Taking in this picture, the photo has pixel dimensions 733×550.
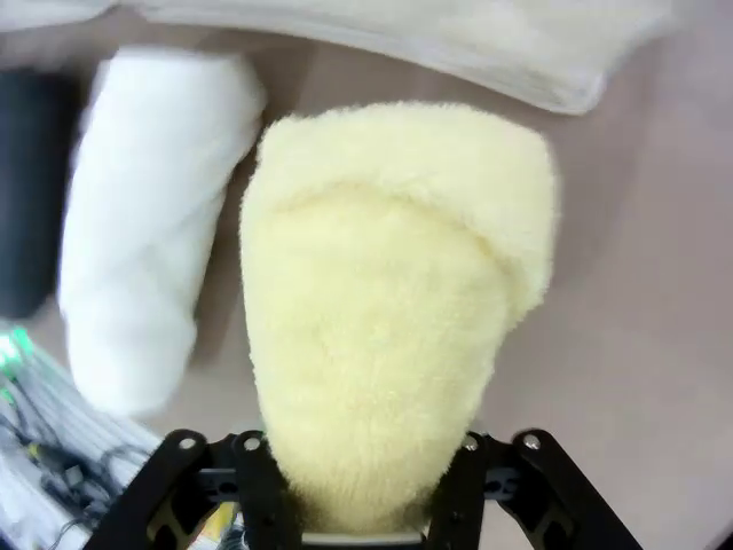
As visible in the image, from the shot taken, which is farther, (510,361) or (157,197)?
(510,361)

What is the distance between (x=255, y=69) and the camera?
21.2 cm

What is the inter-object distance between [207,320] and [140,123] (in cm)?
14.5

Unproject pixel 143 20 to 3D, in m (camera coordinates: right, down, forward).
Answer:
(-0.157, -0.185, 0.217)

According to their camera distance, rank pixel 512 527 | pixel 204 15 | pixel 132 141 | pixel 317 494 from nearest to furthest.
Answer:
1. pixel 317 494
2. pixel 132 141
3. pixel 204 15
4. pixel 512 527

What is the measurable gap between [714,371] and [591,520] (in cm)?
22.2

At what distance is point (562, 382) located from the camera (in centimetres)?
22.6

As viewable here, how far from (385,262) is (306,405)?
36 mm

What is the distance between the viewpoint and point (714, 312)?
0.192 metres

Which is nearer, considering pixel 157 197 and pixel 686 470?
pixel 157 197

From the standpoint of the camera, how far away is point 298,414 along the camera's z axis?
0.295 feet

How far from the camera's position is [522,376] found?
0.755ft

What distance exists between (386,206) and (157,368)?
196mm

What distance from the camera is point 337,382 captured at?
0.086 m

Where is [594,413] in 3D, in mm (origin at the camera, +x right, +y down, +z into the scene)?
(144, 82, 227)

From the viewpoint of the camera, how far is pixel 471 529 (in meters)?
0.077

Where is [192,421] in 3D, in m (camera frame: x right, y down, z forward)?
(-0.138, 0.108, 0.295)

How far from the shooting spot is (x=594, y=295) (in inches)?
8.19

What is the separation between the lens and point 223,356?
27.0cm

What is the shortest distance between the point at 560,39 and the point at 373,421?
127 mm

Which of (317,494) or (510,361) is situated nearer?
(317,494)

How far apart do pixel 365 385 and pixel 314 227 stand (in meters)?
0.035

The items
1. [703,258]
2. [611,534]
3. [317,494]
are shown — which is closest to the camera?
[611,534]
